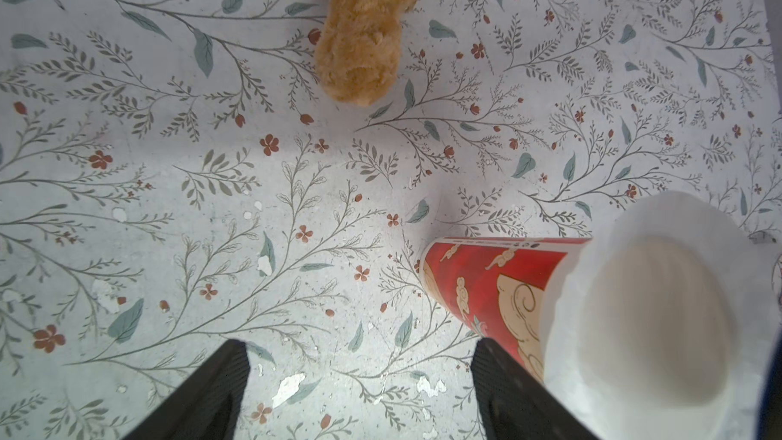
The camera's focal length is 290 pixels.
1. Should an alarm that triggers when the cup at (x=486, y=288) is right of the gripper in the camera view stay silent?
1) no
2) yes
1
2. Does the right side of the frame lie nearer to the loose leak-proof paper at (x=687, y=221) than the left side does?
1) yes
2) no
1
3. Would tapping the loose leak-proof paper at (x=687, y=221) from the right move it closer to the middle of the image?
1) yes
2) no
1
